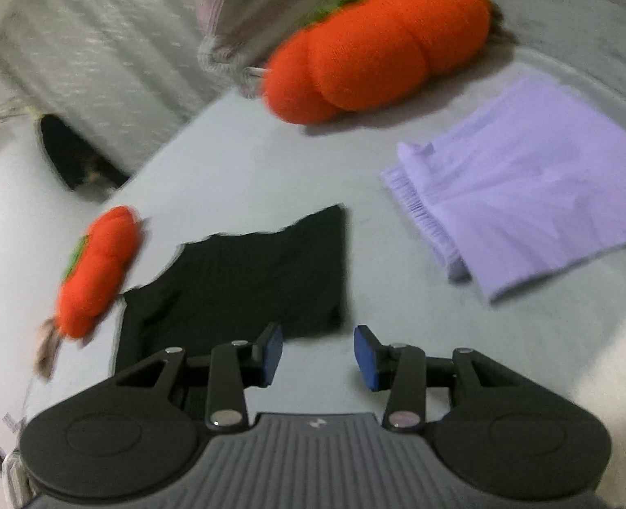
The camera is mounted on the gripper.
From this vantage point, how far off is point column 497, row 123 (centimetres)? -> 19.8 cm or so.
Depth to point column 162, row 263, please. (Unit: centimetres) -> About 48.3 cm.
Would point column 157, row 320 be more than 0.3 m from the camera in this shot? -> Yes.
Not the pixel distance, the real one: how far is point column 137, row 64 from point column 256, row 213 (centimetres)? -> 224.8 cm or so.
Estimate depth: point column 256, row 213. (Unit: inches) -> I'd say 15.0 in.
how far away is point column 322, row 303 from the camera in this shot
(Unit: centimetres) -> The depth is 23.2 cm.
